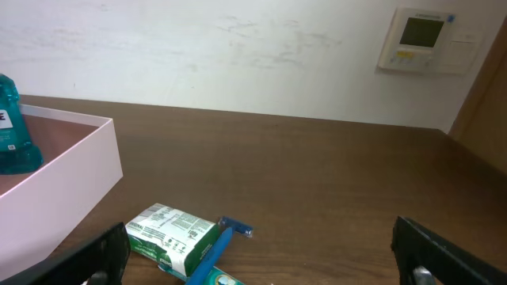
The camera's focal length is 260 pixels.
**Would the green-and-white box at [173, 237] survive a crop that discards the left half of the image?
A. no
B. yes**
A

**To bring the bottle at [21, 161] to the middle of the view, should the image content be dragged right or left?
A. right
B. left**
A

